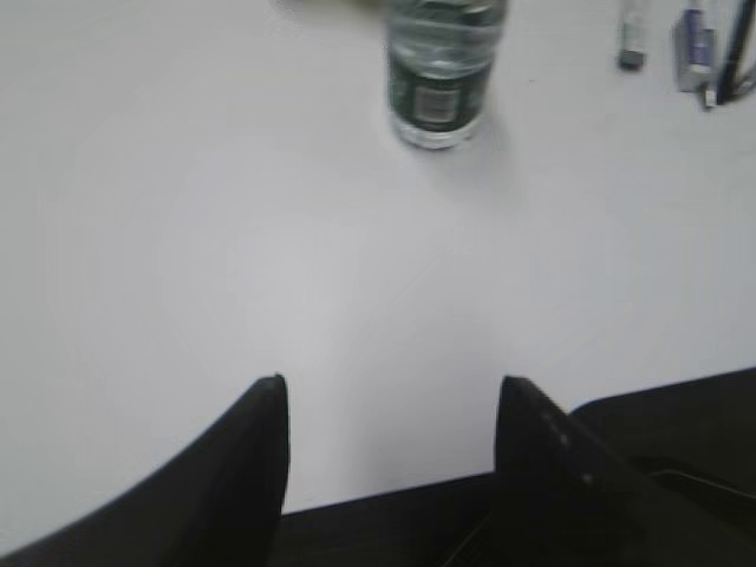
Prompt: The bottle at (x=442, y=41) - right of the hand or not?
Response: yes

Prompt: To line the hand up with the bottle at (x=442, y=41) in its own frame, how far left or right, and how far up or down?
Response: right: 2.4 centimetres, up: 7.4 centimetres

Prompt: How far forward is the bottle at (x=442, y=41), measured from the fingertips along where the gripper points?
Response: 17.9 centimetres

